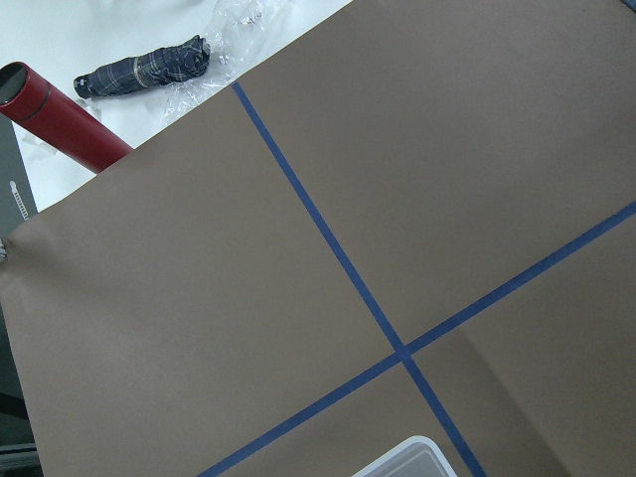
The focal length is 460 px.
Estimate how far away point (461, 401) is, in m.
0.408
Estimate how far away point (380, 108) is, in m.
0.525
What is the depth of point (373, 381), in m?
0.434
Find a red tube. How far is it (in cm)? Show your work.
Location: (32, 101)
Endpoints: (43, 139), (72, 101)
Span in pixels = √((72 - 43)² + (139 - 101)²) = 48 px
True span ≈ 5.9 cm
Distance from the camera = focal length · true span / span in pixels = 460 · 5.9 / 48 = 56.5 cm
